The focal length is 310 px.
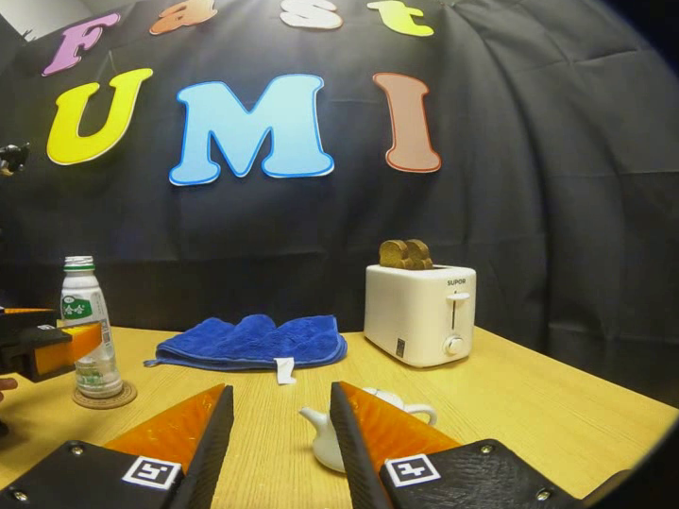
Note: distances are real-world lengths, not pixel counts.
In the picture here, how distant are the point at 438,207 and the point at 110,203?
2.579ft

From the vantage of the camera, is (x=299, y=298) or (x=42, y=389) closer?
(x=42, y=389)

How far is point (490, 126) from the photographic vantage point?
68.6 cm

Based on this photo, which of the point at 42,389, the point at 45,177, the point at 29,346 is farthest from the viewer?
the point at 45,177

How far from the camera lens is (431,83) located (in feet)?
2.368

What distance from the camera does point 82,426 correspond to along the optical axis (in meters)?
0.184

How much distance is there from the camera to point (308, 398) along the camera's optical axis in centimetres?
34.0

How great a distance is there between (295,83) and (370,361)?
722mm

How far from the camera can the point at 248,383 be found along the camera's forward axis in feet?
1.229

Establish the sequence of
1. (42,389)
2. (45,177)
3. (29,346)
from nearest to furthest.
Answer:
(29,346) → (42,389) → (45,177)

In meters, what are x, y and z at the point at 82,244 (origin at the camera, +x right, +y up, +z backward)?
(-0.607, 0.032, -0.528)

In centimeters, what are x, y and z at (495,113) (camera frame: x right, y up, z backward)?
(46.0, 43.1, -67.5)

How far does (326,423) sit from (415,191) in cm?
60.8

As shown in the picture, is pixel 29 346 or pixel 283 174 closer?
pixel 29 346

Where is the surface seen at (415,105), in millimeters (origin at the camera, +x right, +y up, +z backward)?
(223, 442, -699)

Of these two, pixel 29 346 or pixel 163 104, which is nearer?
pixel 29 346

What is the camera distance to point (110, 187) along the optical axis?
541 mm

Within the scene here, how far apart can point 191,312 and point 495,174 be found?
2.719ft

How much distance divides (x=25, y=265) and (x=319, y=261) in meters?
0.827

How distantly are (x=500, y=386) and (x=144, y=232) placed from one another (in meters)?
0.741

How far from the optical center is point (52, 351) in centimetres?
14.1

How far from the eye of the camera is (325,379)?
0.400m

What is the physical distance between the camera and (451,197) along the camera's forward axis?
0.708 meters
